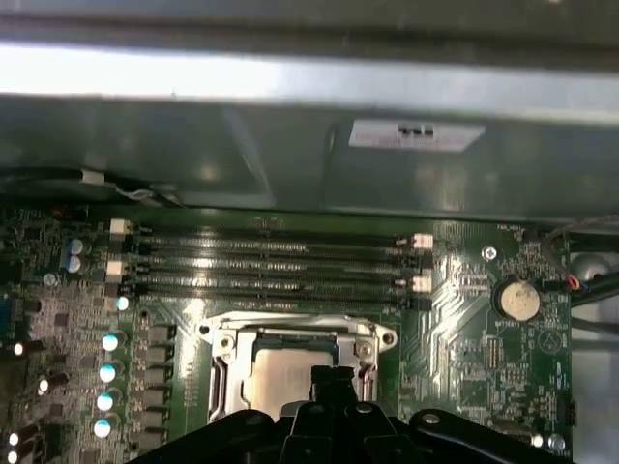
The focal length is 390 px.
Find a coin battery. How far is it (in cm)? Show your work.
Location: (518, 300)
Opposite edges: (511, 283), (529, 319)
Span in the image = √((529 − 511)² + (319 − 283)²) = 40 px
Physical span ≈ 2.0 cm
Depth = focal length × physical span ÷ span in the image = 390 × 2.0 ÷ 40 = 19.5 cm
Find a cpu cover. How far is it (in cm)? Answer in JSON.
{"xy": [300, 332], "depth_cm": 19.4}
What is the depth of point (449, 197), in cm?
15.3
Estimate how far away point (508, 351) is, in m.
0.197
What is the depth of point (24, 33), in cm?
5.4
